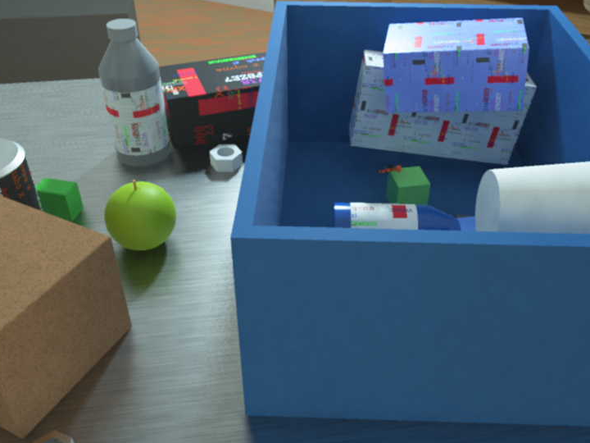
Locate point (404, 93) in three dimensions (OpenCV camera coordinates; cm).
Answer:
(10.6, -12.4, 60.0)

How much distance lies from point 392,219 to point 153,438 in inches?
10.81

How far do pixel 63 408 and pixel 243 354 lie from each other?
0.505ft

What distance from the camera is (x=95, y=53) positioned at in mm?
1872

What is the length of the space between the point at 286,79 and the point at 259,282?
1.221 feet

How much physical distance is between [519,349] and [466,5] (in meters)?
0.407

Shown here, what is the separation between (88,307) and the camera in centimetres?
47.1

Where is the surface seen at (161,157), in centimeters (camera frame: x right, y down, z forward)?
(-15.6, -7.5, 73.5)

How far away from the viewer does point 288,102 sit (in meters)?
0.733

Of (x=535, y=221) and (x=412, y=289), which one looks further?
(x=535, y=221)

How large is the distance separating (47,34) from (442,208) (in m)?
1.546

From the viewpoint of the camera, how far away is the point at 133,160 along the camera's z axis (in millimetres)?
722

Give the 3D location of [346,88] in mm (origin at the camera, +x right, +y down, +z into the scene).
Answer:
(59, -154, 719)

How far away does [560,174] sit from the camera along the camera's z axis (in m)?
0.429

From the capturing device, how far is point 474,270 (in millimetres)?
365

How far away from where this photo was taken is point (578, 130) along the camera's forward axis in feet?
1.878

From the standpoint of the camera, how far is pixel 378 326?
1.304 ft

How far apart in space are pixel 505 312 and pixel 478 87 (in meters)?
0.270

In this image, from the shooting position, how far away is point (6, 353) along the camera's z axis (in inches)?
16.07
